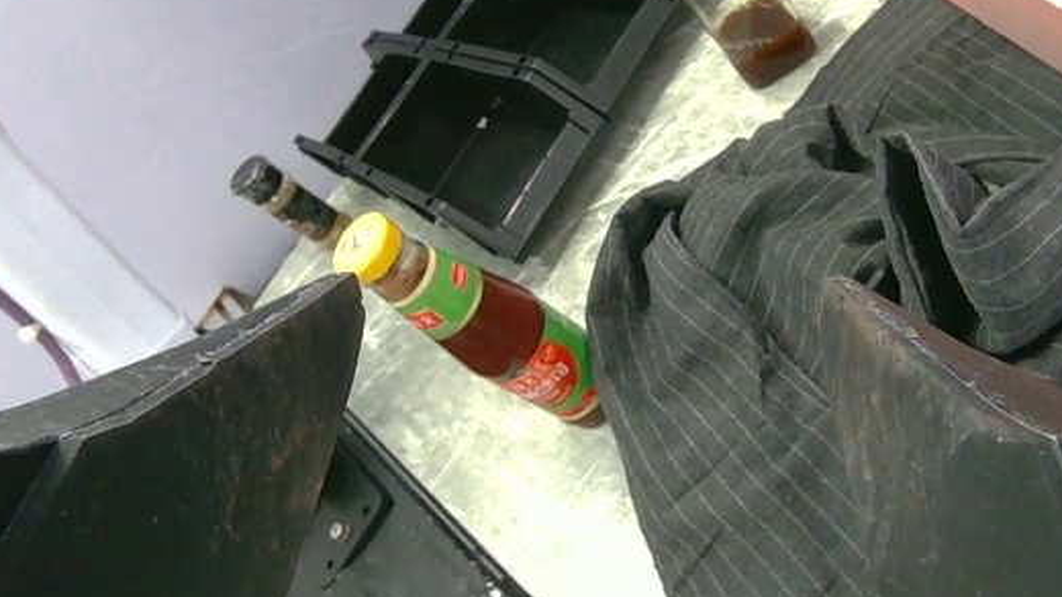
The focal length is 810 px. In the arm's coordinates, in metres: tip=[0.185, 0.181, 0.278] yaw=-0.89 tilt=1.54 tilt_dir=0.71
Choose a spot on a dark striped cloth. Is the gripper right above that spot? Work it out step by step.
Dark striped cloth: at (940, 172)
Where the gripper would land: (984, 579)
Offset right in the image ≈ 0.046 m, after correcting for the viewing angle (in raw pixels, the point is left of the landing spot)
Offset up in the image ≈ 0.109 m
Image right, in the arm's axes = (cos(yaw), sin(yaw)) = (cos(-0.89), sin(-0.89)) = (0.629, -0.777)
Image up, in the arm's axes = (-sin(yaw), cos(yaw)) = (0.777, 0.629)
Move = offset right · image right + offset up · image up = 0.046 · (0.629, -0.777) + 0.109 · (0.777, 0.629) = (0.114, 0.033) m
New position = tip + move = (0.185, 0.181) + (0.114, 0.033) = (0.299, 0.214) m
Length of the move = √(0.114² + 0.033²) = 0.119 m
Lined up (within 0.02 m)? 0.119 ≥ 0.02, so no
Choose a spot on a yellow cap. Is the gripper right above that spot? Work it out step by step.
Yellow cap: at (368, 248)
Where the gripper would land: (984, 579)
Offset right in the image ≈ -0.187 m
Offset up in the image ≈ 0.125 m
Image right, in the arm's axes = (cos(yaw), sin(yaw)) = (cos(-0.89), sin(-0.89)) = (0.629, -0.777)
Image up, in the arm's axes = (-sin(yaw), cos(yaw)) = (0.777, 0.629)
Move = offset right · image right + offset up · image up = -0.187 · (0.629, -0.777) + 0.125 · (0.777, 0.629) = (-0.020, 0.224) m
New position = tip + move = (0.185, 0.181) + (-0.020, 0.224) = (0.165, 0.405) m
Length of the move = √((-0.020)² + 0.224²) = 0.225 m
Lined up (within 0.02 m)? 0.225 ≥ 0.02, so no
